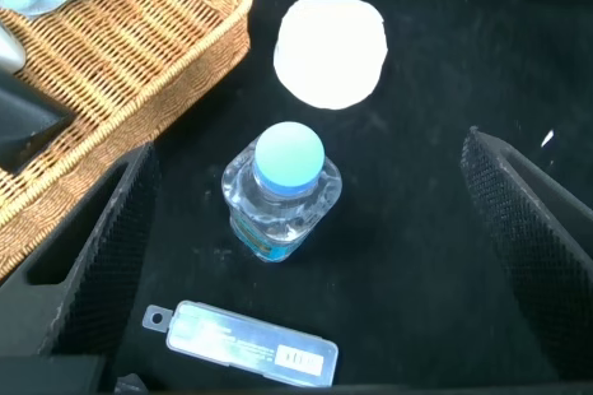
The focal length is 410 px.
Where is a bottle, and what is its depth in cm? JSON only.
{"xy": [280, 177], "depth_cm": 18.1}
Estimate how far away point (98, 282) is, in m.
0.08
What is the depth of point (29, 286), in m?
0.07
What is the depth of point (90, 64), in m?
0.35
